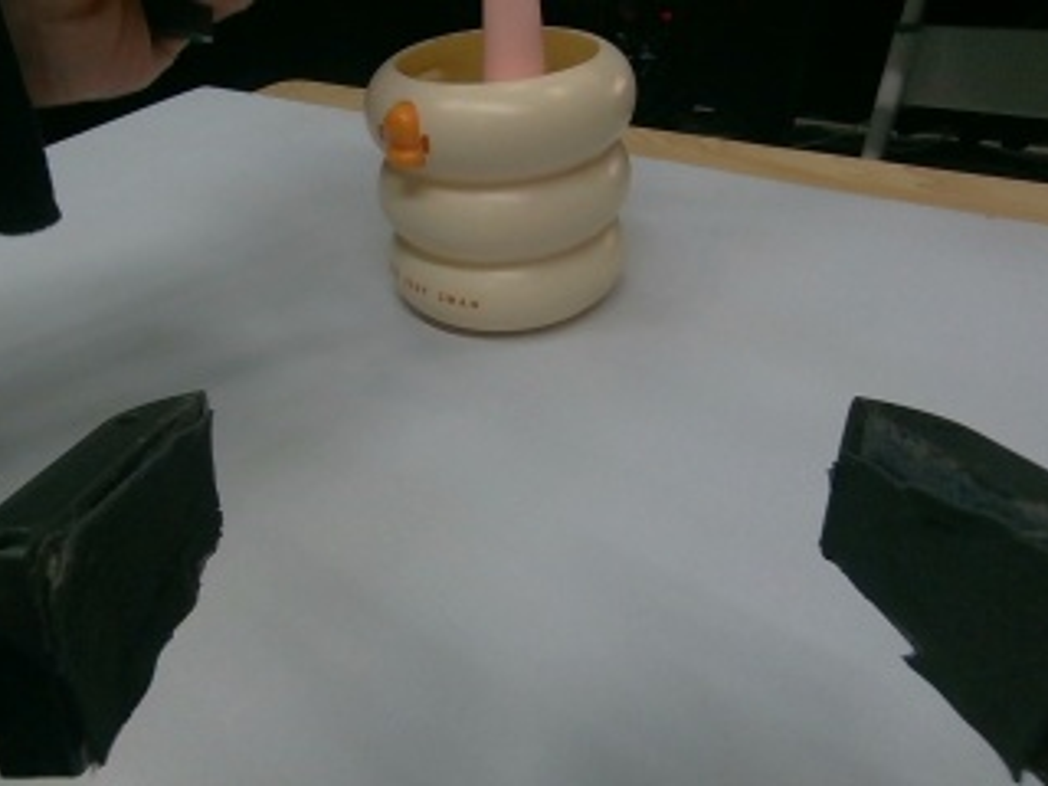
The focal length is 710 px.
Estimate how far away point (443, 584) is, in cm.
20.3
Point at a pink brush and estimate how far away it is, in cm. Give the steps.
Pixel: (512, 57)
Opposite edges: (486, 40), (542, 40)
Span in pixels = 542 - 486 = 56 px
True span ≈ 2.0 cm
Distance = focal length · true span / span in pixels = 710 · 2.0 / 56 = 25.4 cm
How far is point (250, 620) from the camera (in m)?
0.20
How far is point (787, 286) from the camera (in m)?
0.30
